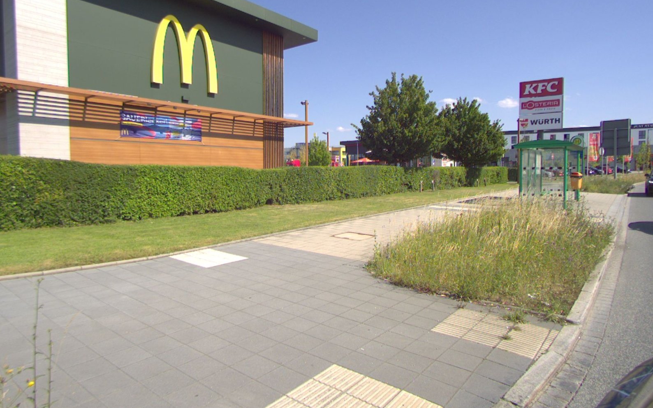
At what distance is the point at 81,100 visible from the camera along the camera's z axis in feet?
47.9

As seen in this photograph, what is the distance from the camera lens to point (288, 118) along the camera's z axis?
22231mm

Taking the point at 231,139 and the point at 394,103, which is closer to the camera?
the point at 231,139

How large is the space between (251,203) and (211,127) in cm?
732

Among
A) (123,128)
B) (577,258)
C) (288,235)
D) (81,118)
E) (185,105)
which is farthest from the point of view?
(185,105)

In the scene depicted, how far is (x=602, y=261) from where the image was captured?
24.2 ft

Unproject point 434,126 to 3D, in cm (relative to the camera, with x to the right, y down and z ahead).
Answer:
(569, -393, 2186)

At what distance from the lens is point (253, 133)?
2160 centimetres

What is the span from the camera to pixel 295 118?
22.6 meters

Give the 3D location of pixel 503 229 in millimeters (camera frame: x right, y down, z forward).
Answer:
(3362, 467, 8071)

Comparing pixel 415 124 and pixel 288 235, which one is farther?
pixel 415 124

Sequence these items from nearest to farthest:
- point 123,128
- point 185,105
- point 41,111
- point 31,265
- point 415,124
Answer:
point 31,265 → point 41,111 → point 123,128 → point 185,105 → point 415,124

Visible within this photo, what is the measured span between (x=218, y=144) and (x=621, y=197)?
66.6ft

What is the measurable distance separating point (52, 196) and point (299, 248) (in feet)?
20.2

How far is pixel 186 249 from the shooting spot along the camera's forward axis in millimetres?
7210

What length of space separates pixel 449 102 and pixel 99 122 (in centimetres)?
2551

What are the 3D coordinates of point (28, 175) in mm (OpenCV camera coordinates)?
(-6647, -604, 8652)

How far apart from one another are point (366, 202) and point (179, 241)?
31.3 feet

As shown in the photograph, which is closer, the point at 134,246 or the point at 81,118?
the point at 134,246

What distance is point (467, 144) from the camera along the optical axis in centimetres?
3036

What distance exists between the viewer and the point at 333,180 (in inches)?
677

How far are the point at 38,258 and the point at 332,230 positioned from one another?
5964 millimetres

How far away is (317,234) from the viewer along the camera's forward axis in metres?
9.25
